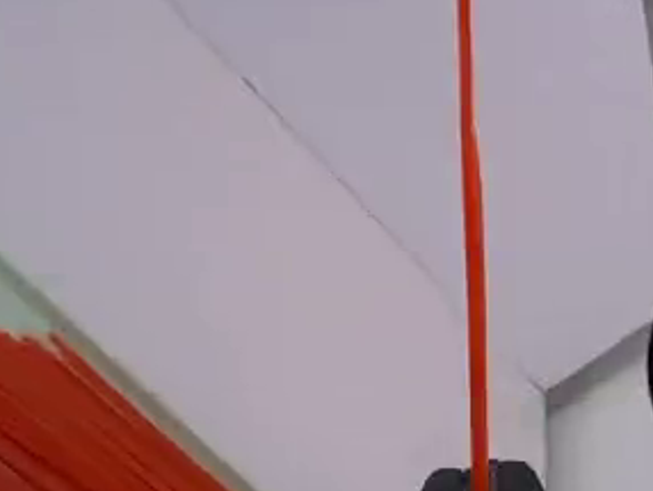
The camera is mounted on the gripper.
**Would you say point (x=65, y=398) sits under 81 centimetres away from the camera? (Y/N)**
Y.

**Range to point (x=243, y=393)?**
Approx. 57.4 centimetres.

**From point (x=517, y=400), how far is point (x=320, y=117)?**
Approx. 33.5 centimetres.

